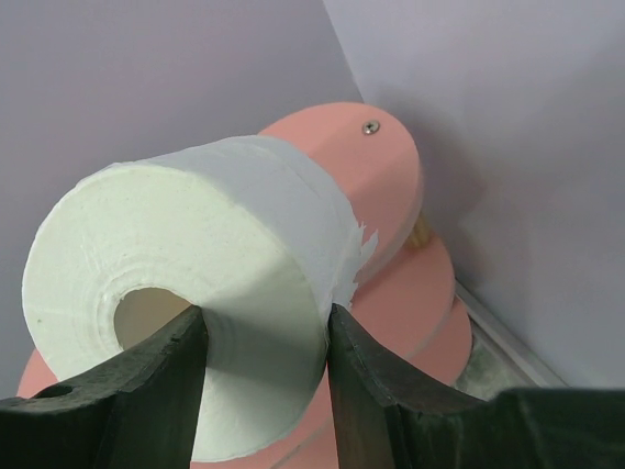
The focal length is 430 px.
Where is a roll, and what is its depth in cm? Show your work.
Position in the image: (233, 227)
Endpoints: (64, 196), (324, 350)
Apparent size = √((324 − 64)² + (350 − 196)²) = 302 px
Physical size ≈ 9.2 cm
Depth = focal length × physical size ÷ apparent size = 430 × 9.2 ÷ 302 = 13.1 cm
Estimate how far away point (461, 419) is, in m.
0.042
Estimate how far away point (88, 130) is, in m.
0.386
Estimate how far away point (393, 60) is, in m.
0.347
